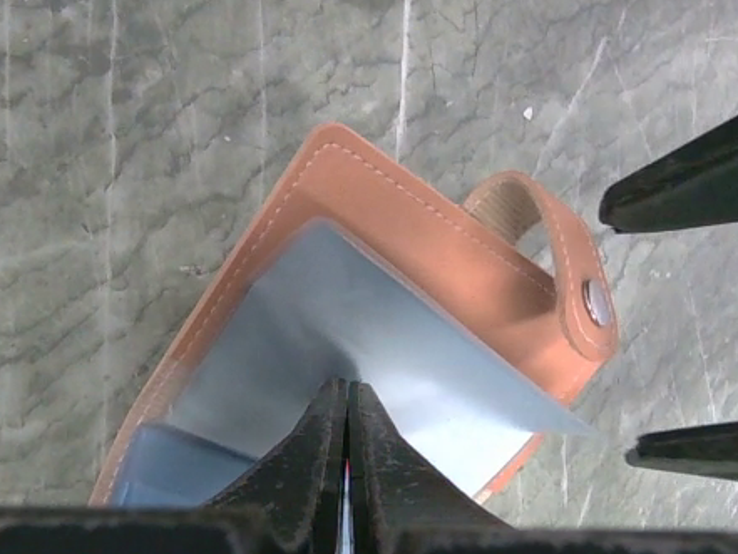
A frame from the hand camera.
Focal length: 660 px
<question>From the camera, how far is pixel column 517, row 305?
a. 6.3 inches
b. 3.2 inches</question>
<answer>a. 6.3 inches</answer>
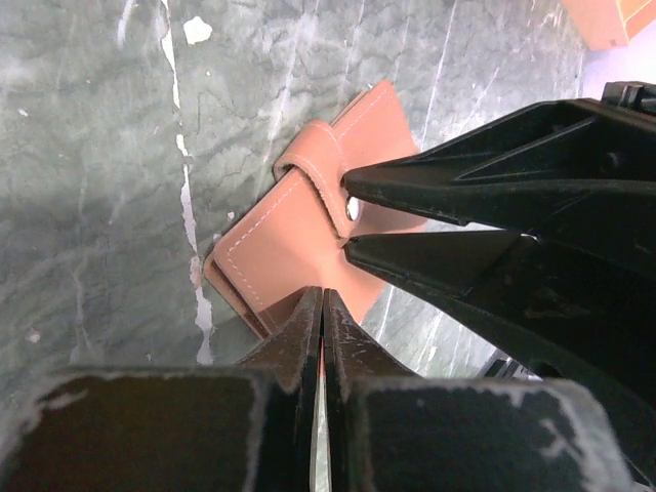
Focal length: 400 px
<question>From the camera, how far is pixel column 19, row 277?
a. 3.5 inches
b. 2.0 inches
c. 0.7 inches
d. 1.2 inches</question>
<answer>a. 3.5 inches</answer>
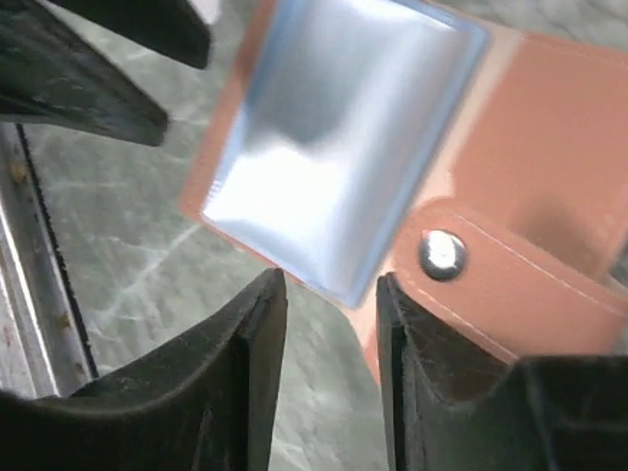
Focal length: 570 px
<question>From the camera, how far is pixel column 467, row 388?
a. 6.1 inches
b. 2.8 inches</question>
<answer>b. 2.8 inches</answer>
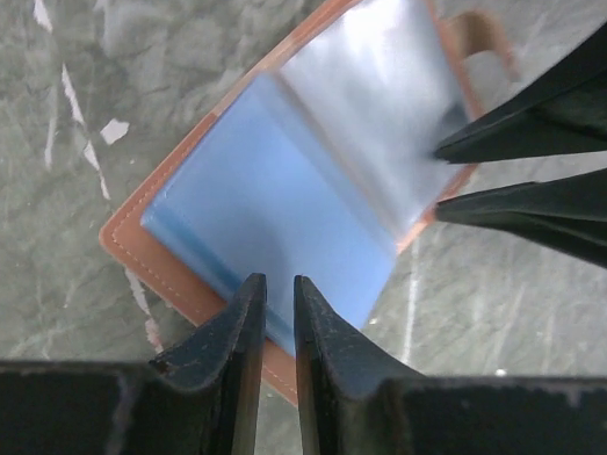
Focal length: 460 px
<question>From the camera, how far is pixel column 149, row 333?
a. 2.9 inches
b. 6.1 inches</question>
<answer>b. 6.1 inches</answer>
